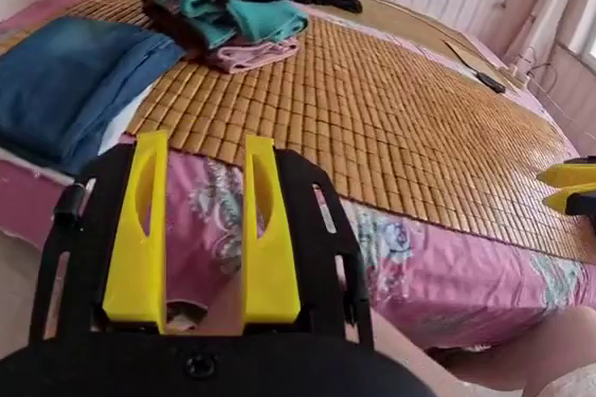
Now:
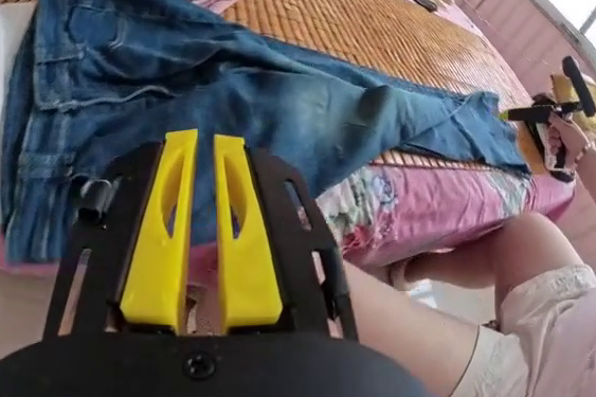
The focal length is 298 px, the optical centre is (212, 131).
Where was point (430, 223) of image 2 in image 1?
[451, 291]
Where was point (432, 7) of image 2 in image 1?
[499, 89]
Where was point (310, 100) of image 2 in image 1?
moved
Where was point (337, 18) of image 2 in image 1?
[388, 84]
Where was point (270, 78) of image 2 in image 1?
moved
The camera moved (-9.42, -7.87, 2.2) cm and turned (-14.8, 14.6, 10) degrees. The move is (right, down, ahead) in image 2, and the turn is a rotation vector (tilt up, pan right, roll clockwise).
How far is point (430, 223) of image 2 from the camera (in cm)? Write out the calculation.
In image 1: (451, 291)
Lens distortion: too large to triangulate
Estimated depth ≈ 42.4 cm
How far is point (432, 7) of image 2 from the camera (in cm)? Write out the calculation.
In image 1: (499, 89)
Lens distortion: too large to triangulate
Estimated depth ≈ 109.3 cm
